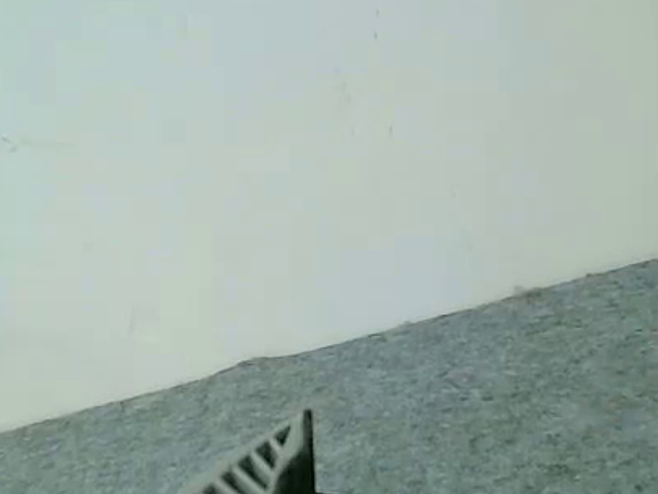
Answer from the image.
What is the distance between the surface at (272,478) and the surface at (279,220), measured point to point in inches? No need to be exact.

approximately 14 inches

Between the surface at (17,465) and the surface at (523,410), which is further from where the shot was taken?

the surface at (17,465)

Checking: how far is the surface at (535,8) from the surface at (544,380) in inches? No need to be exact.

approximately 8 inches

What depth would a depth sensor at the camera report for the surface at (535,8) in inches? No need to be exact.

approximately 16 inches

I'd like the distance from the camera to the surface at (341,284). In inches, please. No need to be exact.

approximately 19 inches

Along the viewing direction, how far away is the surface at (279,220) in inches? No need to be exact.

approximately 18 inches

